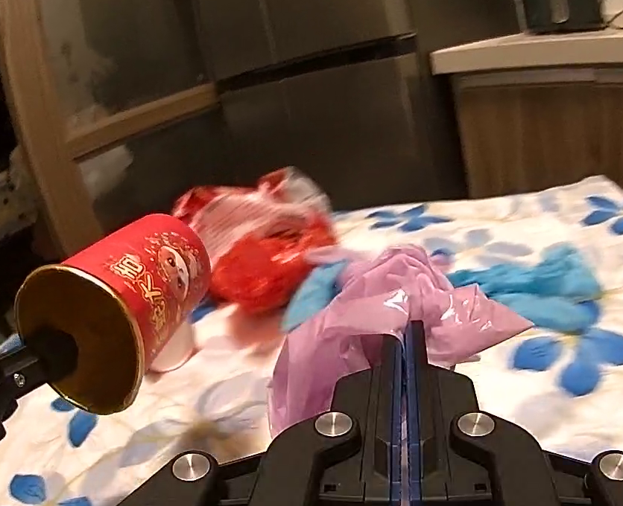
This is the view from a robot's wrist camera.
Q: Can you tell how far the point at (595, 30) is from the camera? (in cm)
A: 87 cm
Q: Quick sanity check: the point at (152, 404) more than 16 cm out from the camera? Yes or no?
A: Yes
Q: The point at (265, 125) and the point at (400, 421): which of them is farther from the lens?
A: The point at (265, 125)
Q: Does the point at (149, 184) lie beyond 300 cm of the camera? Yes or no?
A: No
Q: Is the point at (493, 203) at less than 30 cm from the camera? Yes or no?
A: No
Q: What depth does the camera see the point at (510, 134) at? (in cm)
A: 86 cm
